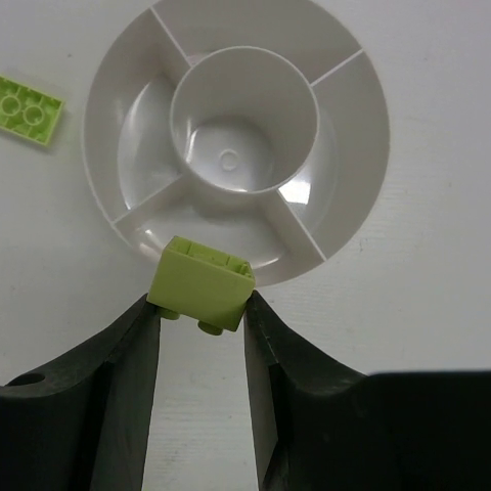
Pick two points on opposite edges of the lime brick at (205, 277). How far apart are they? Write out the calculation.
Physical span ≈ 2.4 cm
Edges: (191, 317), (215, 250)
Apparent span = √((215 - 191)² + (317 - 250)²) = 71 px
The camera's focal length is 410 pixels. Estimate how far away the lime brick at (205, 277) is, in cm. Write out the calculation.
Distance = focal length × physical span / apparent span = 410 × 2.4 / 71 = 13.9 cm
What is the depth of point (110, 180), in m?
0.21
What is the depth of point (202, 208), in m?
0.27
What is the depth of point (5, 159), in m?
0.28
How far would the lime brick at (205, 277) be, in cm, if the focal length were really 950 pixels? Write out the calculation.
Distance = focal length × physical span / apparent span = 950 × 2.4 / 71 = 32.1 cm
